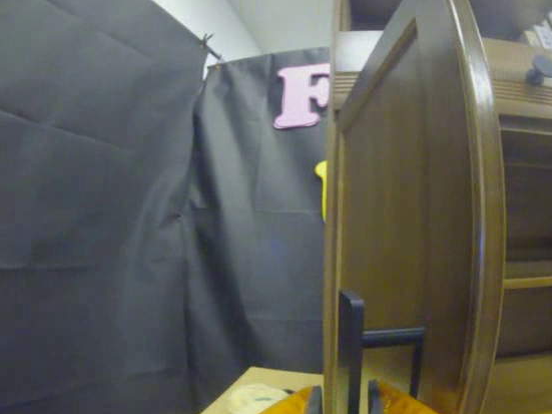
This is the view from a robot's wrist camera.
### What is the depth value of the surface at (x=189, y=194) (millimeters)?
I'd say 1273 millimeters.

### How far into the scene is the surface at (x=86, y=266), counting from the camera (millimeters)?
Approximately 809 millimeters.

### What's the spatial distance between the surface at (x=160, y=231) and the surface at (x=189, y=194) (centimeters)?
Around 23.4 centimeters.

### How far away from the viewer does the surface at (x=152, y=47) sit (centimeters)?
Approximately 114.7 centimeters.

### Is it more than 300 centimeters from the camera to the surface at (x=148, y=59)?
No

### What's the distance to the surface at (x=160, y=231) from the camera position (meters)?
Depth: 1.106 meters.

